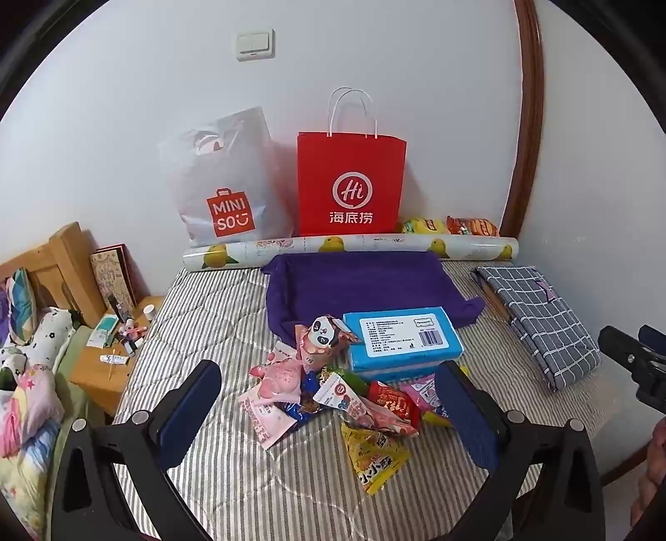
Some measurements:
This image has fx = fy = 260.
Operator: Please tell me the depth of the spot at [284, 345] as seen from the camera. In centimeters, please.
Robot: 35.8 cm
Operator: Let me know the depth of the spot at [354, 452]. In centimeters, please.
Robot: 21.8 cm
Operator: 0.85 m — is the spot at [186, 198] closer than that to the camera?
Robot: Yep
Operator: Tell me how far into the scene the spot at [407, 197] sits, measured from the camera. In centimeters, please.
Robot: 65.4 cm
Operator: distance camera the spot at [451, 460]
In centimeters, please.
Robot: 23.3 cm
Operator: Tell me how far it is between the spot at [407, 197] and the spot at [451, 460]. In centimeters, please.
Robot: 62.9 cm
